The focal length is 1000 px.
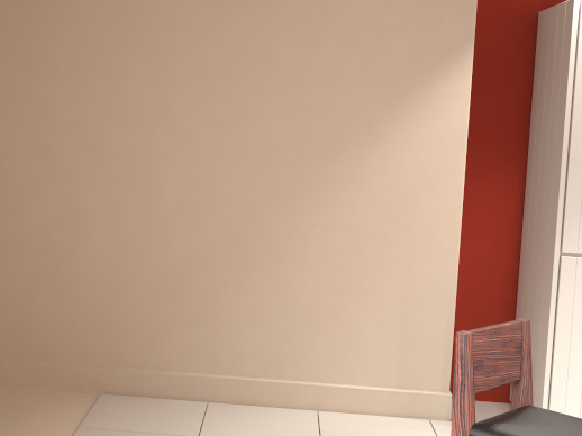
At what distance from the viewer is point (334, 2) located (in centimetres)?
538

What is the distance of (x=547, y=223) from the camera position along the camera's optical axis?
5.38m

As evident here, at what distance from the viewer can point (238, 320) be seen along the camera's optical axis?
18.2ft

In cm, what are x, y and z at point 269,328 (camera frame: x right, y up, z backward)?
(-12, -61, -556)

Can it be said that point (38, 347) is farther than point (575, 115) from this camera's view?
Yes

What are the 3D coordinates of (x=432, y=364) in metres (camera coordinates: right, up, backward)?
(0.76, -0.80, -5.59)

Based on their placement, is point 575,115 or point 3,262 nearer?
point 575,115

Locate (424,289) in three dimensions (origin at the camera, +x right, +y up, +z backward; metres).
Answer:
(0.72, -0.39, -5.54)

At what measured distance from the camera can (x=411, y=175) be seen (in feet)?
18.0

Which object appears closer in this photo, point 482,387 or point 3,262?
point 482,387

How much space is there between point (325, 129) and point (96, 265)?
1.48 m

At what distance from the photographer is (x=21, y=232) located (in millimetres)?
5502

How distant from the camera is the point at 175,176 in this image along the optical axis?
18.0 feet

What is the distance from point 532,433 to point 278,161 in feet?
9.41

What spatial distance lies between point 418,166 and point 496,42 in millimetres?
954

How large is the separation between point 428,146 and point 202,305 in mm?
1509

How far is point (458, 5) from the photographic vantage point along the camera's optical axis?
539cm

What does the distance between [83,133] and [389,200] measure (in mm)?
1721

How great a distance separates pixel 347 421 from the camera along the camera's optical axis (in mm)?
5412

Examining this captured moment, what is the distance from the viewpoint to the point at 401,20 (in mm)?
5392

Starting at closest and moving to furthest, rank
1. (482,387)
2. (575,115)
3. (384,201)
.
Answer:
1. (482,387)
2. (575,115)
3. (384,201)

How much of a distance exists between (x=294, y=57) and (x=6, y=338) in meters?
2.26

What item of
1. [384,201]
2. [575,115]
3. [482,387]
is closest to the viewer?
[482,387]
